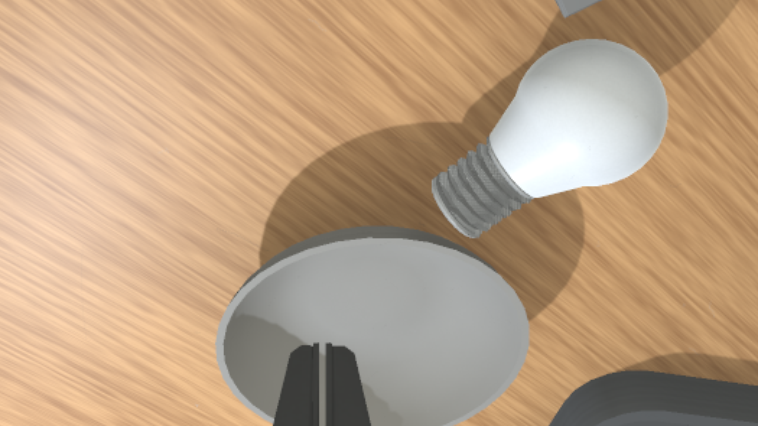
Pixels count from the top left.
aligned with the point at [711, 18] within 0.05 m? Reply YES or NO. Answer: NO
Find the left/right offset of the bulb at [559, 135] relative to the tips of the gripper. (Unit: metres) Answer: 0.069 m to the right
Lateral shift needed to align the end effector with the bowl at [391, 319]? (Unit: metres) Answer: 0.028 m to the right
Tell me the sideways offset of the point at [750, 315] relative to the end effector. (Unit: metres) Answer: 0.184 m to the right
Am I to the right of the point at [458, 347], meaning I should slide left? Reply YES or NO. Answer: NO
